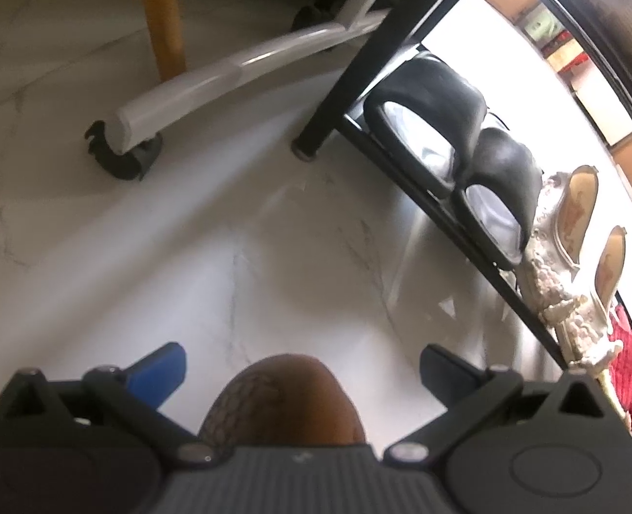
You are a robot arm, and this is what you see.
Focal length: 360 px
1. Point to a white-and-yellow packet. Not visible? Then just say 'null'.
null
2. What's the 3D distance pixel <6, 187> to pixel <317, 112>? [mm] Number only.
298
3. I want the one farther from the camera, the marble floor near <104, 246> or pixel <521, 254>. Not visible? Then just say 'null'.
pixel <521, 254>
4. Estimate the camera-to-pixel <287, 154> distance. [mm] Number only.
368
